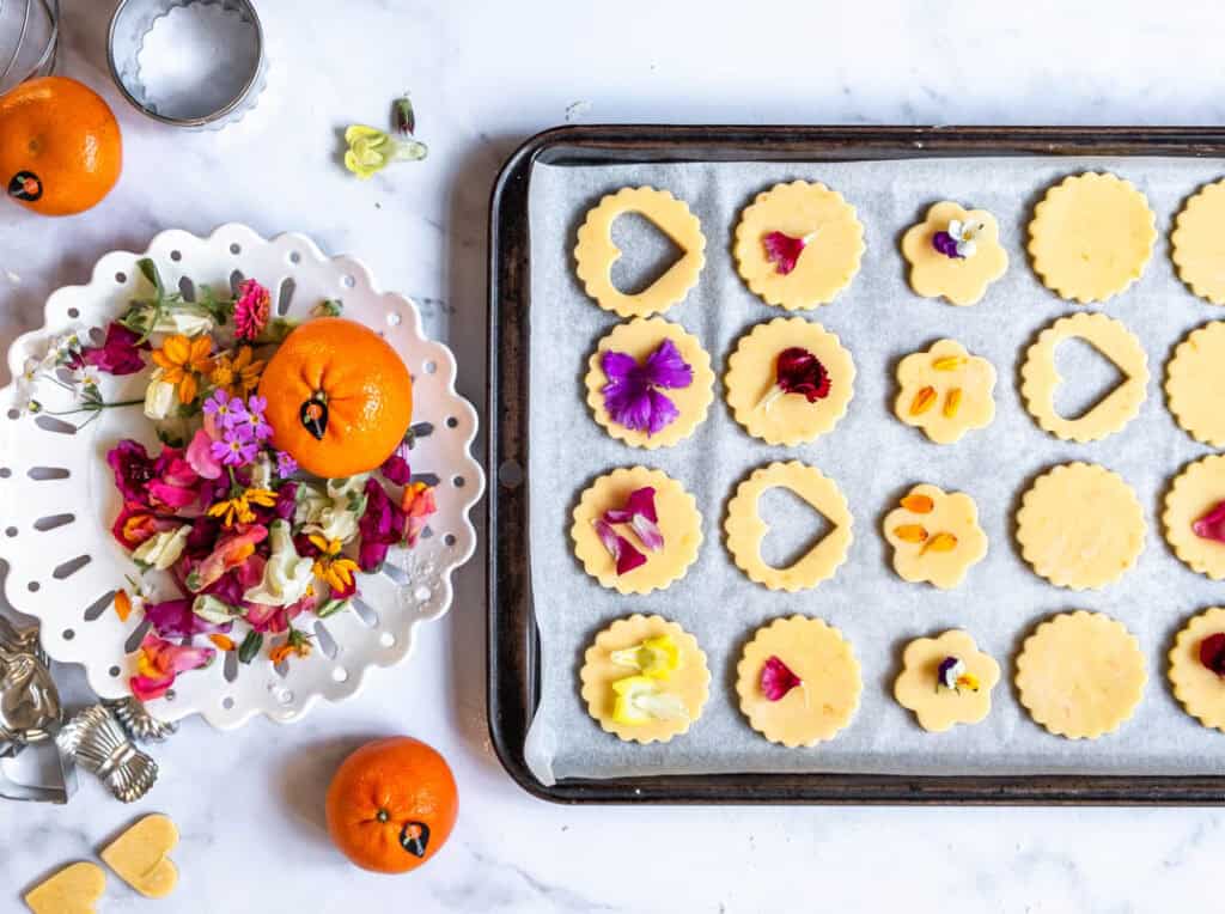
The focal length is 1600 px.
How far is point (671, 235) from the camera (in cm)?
70.7
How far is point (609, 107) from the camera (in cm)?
72.7
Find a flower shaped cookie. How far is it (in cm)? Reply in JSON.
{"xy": [955, 254], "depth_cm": 69.6}
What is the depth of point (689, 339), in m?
0.706
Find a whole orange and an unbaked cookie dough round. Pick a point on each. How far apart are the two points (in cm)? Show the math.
Whole orange: pixel (337, 397), depth ≈ 65.3 cm
Unbaked cookie dough round: pixel (808, 231), depth ≈ 70.5 cm
Gap in the image plane ≈ 21.2 cm
Depth gap = 70.5 - 65.3 = 5.2 cm
Straight-line distance = sqrt(gap in the image plane^2 + depth gap^2) = sqrt(21.2^2 + 5.2^2) = 21.8 cm
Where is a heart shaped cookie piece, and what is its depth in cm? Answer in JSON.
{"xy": [146, 857], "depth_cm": 72.8}
